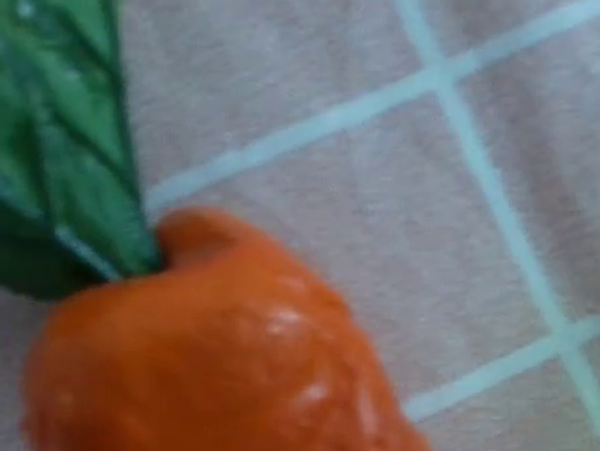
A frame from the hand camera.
(1) How far away from the viewer does the point at (391, 342) sit? Tell me briefly.
Solution: Approximately 0.160 metres.
(2) How far does the point at (450, 403) lie from the point of view of this shot? Tell me briefly.
Solution: About 0.161 metres from the camera.
(3) Roughly how much farther back than the point at (5, 450) is the point at (586, 80)? Tell me briefly.
Solution: by 0.022 metres
(4) What's the distance to the point at (540, 437) from the camera position? Answer in a sentence.
Solution: The camera is 0.163 metres from the point at (540, 437).
(5) Range to the point at (457, 220)? Answer in a sentence.
Solution: Its depth is about 0.163 metres.
(6) What's the distance between the point at (5, 450) and the point at (391, 342)? Tell me briefly.
Solution: Around 0.053 metres.
